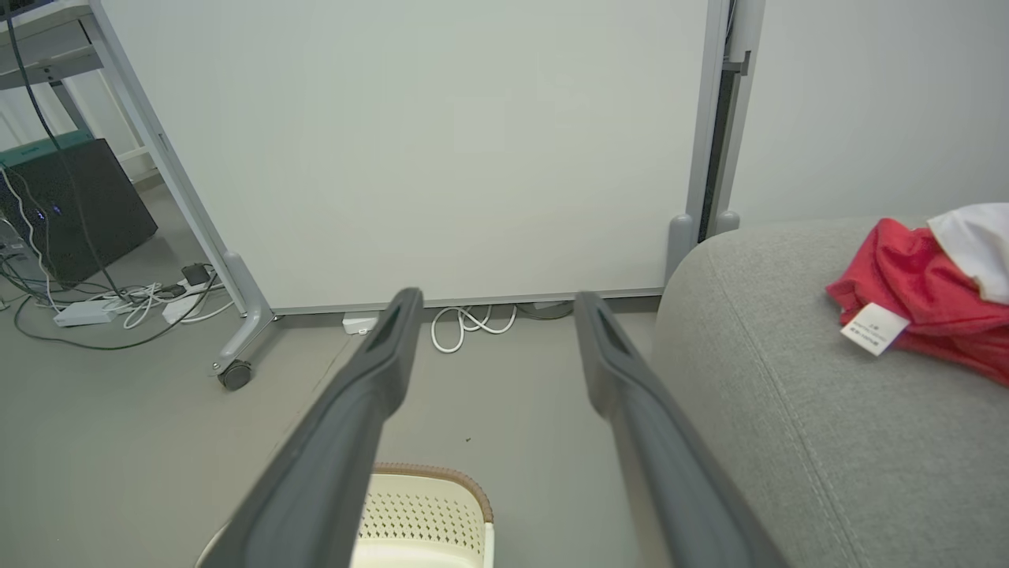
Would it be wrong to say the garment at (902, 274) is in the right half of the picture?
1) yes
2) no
2)
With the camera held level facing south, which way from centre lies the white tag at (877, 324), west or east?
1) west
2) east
1)
